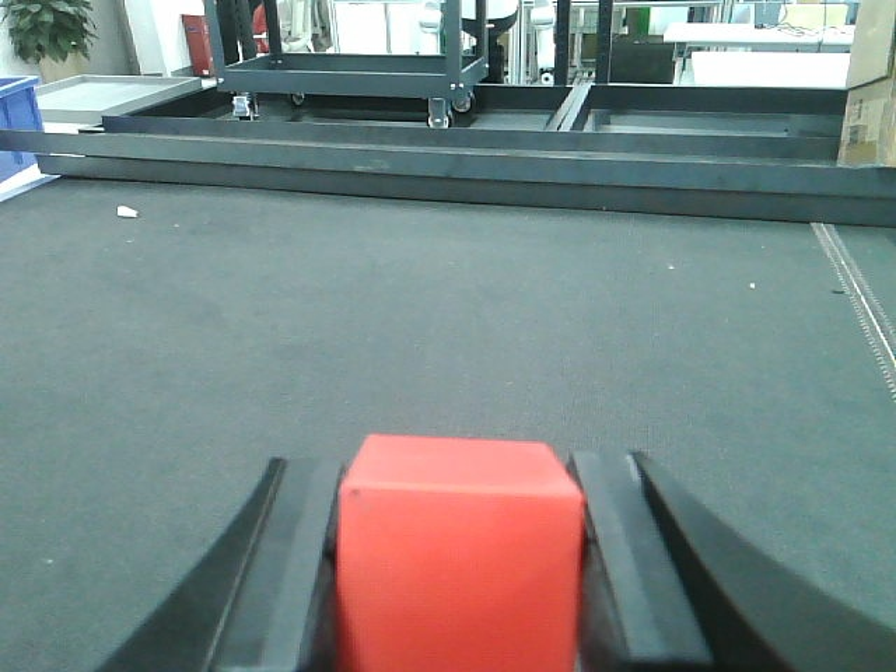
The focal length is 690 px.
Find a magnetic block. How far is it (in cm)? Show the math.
Pixel: (458, 545)
Opposite edges: (338, 553), (580, 553)
Apparent size = 580 − 338 = 242 px
True size ≈ 3.2 cm
Distance = focal length × true size ÷ apparent size = 690 × 3.2 ÷ 242 = 9.1 cm
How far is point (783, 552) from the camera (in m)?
0.456
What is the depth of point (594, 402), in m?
0.603
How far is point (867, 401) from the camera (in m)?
0.591
